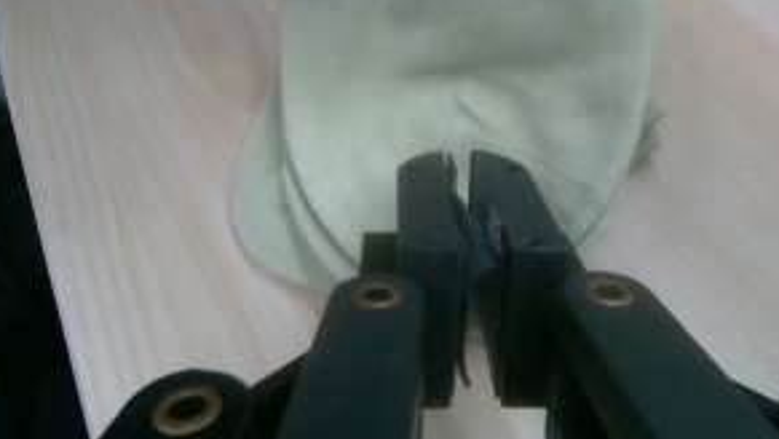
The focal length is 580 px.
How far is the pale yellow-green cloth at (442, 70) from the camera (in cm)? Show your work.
Actual span ≈ 7.0 cm
Edges: (276, 85), (649, 53)
Apparent span = √((649 - 276)² + (85 - 53)²) = 374 px
Depth = focal length · actual span / apparent span = 580 · 7.0 / 374 = 10.9 cm
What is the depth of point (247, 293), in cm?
12.9
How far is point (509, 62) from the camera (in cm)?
10.5
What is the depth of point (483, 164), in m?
0.091
